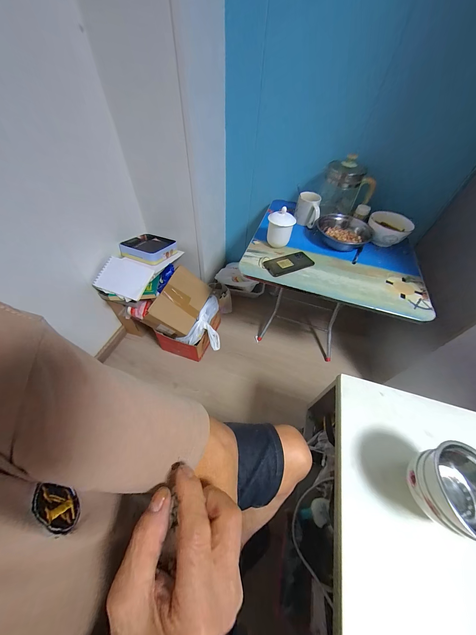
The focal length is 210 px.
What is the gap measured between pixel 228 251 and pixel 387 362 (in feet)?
3.15

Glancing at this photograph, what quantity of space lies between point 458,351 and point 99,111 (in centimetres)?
131.2

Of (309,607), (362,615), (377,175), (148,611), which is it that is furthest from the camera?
(377,175)

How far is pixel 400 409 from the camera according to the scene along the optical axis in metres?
0.49

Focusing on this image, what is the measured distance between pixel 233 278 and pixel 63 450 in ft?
3.40

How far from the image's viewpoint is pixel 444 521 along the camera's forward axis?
32.6cm

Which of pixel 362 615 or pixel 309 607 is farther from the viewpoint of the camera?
pixel 309 607

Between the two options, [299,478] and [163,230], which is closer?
[299,478]

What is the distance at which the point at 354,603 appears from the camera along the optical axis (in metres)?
0.38

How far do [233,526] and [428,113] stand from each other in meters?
1.04

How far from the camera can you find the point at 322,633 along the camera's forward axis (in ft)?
1.42

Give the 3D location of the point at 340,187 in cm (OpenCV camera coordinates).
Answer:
(36.7, -46.6, 75.8)

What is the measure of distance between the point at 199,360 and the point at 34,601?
84.9 cm

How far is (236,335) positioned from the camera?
3.597 feet

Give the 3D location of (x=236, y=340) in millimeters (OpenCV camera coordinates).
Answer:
(-10, 118, 1081)

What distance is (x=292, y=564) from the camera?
51.6 centimetres

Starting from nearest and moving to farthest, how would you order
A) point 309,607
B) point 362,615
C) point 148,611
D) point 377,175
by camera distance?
point 148,611, point 362,615, point 309,607, point 377,175

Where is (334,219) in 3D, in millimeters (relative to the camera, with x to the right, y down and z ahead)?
(368, -371, 799)

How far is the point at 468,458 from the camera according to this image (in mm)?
346

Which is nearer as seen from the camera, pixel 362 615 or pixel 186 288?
pixel 362 615

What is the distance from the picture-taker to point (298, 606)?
19.23 inches

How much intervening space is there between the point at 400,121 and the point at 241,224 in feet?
2.20

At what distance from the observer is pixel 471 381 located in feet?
2.40
